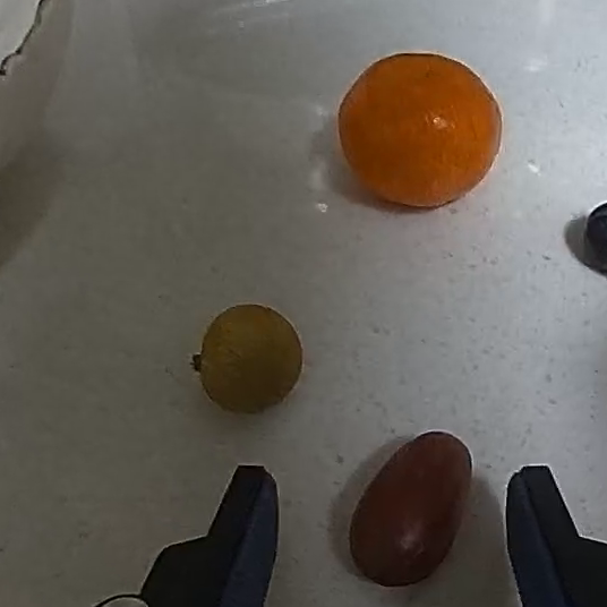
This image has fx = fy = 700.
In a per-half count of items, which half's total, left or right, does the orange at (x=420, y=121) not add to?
Left
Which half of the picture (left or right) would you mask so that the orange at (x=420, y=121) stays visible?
Left
